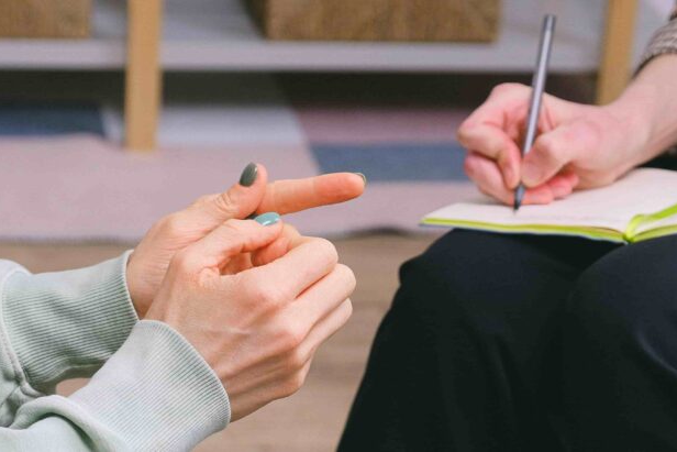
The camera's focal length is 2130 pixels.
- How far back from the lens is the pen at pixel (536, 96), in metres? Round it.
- 1.3 meters
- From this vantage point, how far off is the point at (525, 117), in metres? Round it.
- 1.3 meters
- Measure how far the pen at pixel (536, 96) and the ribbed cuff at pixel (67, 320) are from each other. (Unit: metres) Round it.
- 0.3 meters
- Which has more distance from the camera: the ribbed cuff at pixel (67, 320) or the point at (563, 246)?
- the point at (563, 246)
